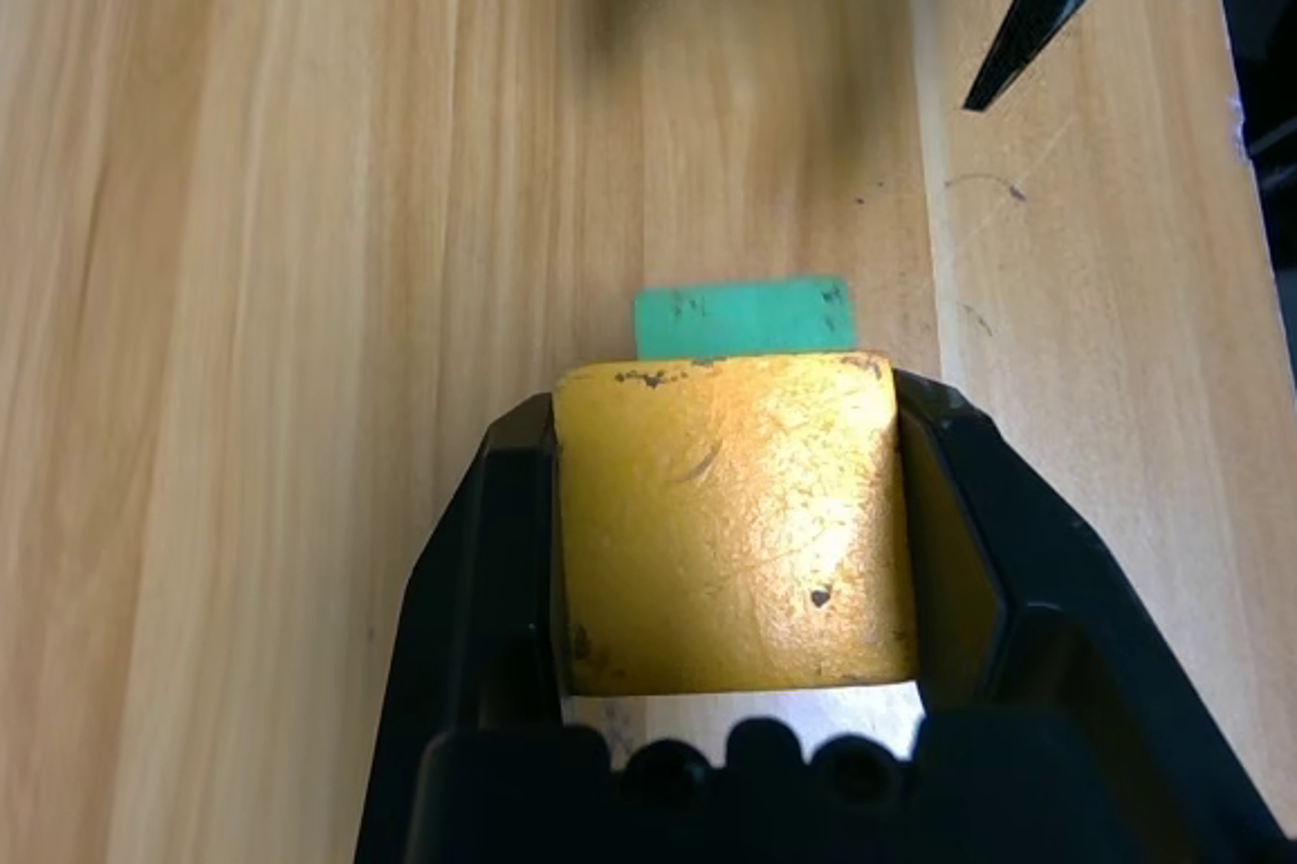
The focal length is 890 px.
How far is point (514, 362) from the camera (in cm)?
24.8
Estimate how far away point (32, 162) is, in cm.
27.3
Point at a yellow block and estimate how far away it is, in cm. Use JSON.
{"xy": [734, 512], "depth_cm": 11.0}
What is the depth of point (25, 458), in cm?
25.0
